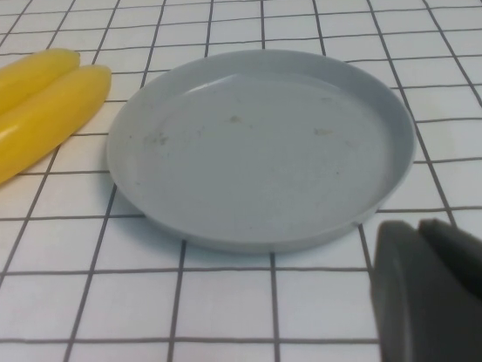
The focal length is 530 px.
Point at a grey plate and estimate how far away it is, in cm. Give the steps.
Position in the image: (268, 150)
Opposite edges: (107, 150), (413, 150)
Size in the image = 413 - 107 = 306 px
True size ≈ 18.8 cm
Depth = focal length * true size / size in the image = 530 * 18.8 / 306 = 32.6 cm
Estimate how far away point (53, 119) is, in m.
0.358
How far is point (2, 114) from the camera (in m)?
0.360
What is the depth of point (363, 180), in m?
0.321
